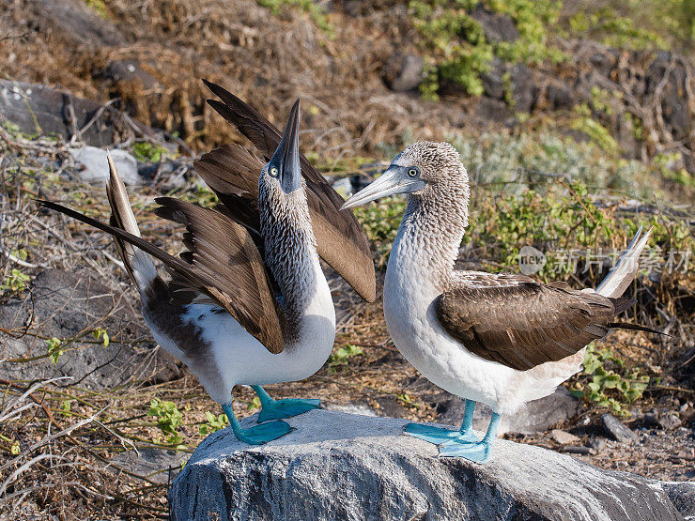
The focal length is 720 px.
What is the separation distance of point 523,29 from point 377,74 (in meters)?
2.66

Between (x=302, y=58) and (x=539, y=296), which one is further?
(x=302, y=58)

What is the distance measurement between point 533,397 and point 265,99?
7.19 meters

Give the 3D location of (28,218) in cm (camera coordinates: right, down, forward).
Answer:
(-211, -28, 478)

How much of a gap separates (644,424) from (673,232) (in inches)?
67.8

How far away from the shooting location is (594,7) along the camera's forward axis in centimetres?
1385

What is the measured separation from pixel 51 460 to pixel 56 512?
26 centimetres

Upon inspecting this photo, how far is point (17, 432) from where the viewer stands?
3877mm

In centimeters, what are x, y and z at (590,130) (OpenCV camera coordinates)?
(372, -200, 1103)

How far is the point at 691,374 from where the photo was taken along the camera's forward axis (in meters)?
5.11

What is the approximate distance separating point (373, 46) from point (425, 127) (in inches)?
82.3

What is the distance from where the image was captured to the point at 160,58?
9.54 m

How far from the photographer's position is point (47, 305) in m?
4.73

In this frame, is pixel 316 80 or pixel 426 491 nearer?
pixel 426 491

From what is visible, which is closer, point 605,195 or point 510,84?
point 605,195

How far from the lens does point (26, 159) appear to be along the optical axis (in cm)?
604

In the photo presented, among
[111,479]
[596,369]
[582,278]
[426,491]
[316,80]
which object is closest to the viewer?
[426,491]

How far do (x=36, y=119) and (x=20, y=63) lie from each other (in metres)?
2.11

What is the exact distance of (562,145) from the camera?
9.46m

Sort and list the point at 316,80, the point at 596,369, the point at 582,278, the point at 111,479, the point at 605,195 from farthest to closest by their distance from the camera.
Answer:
the point at 316,80, the point at 605,195, the point at 582,278, the point at 596,369, the point at 111,479

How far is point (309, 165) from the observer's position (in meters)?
3.99

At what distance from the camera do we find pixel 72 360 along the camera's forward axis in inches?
182

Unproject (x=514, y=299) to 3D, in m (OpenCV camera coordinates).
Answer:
(0.72, 0.17, 3.10)
